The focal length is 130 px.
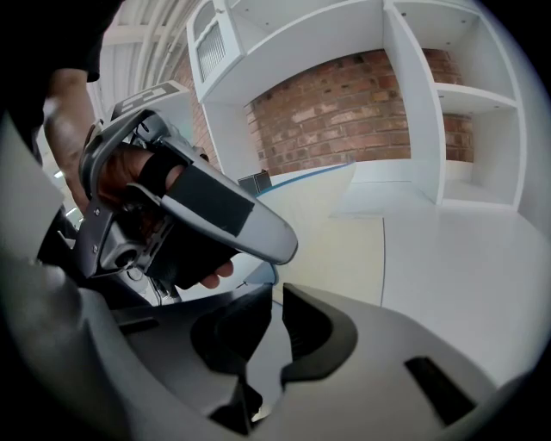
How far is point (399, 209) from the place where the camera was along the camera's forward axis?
0.216m

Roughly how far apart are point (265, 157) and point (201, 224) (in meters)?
0.769

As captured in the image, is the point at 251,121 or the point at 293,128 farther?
the point at 251,121

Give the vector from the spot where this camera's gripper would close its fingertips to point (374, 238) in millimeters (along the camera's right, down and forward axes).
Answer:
(153, -24, 67)

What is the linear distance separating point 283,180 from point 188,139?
130.1cm

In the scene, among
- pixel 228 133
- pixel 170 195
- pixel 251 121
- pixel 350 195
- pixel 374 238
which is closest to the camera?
pixel 170 195

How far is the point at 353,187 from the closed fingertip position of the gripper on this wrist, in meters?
0.440

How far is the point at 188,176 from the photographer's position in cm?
6.6

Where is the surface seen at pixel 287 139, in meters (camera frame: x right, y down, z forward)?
(0.046, -0.411, 0.612)

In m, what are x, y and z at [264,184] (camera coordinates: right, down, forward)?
(-0.052, -0.126, 0.463)

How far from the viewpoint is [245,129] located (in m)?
0.597

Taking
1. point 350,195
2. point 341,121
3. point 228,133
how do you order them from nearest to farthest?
point 350,195 < point 341,121 < point 228,133

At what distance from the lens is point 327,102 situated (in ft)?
1.385

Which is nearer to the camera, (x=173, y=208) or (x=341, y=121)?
(x=173, y=208)

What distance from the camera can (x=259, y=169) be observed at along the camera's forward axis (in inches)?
27.58

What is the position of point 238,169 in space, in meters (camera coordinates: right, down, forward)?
(-0.197, -0.241, 0.587)

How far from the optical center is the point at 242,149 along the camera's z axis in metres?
0.596

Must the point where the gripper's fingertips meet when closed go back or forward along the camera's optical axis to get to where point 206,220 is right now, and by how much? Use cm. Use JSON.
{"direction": "back", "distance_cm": 3.8}

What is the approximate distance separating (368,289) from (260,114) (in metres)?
0.855

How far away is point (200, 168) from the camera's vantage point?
70 mm

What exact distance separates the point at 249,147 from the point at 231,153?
129 mm

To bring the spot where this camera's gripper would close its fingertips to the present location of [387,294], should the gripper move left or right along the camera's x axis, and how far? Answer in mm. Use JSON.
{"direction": "right", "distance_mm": 116}

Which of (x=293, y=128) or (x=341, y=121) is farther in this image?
(x=293, y=128)

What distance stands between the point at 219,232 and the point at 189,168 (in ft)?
0.142

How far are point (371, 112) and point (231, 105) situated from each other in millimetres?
635

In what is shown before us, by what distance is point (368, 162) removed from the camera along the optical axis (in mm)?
405

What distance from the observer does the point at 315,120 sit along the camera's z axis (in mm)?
491
